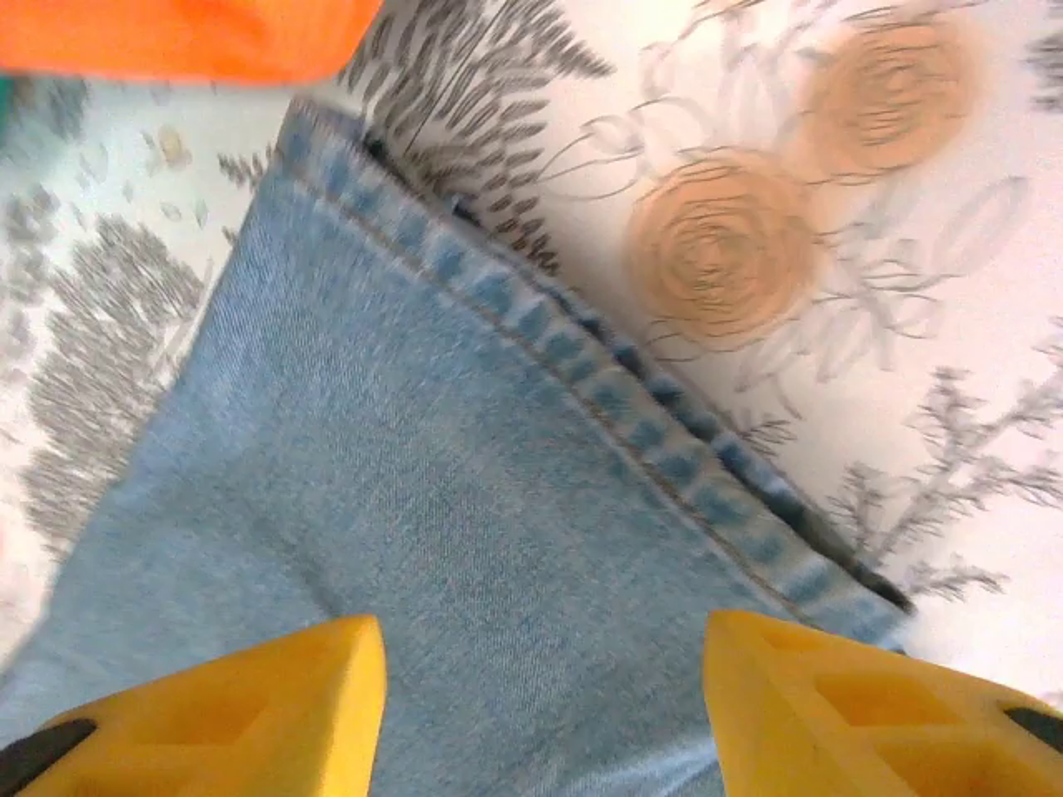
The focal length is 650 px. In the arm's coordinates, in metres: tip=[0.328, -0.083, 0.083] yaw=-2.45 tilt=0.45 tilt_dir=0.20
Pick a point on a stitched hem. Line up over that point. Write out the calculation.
Stitched hem: at (665, 424)
Spot straight below the gripper: (643, 499)
Offset right in the picture ≈ 0.005 m
Offset up in the picture ≈ 0.018 m
Picture right, in the arm's axes = (cos(yaw), sin(yaw)) = (cos(-2.45), sin(-2.45)) = (-0.770, -0.638)
Picture up, in the arm's axes = (-sin(yaw), cos(yaw)) = (0.638, -0.770)
Move = offset right * picture right + offset up * picture up = 0.005 * (-0.770, -0.638) + 0.018 * (0.638, -0.770) = (0.008, -0.017) m
Goal = tip + move = (0.328, -0.083) + (0.008, -0.017) = (0.336, -0.100) m
Length of the move = sqrt(0.008^2 + (-0.017)^2) = 0.019 m
Lined up before moving (within 0.02 m)? 0.019 < 0.02, so yes
